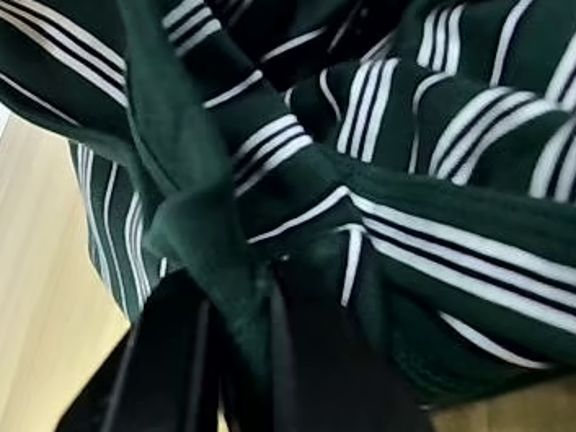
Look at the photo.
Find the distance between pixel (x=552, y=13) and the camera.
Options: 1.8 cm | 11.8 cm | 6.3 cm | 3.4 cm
11.8 cm

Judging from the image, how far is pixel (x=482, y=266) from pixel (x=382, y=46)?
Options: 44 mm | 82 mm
82 mm

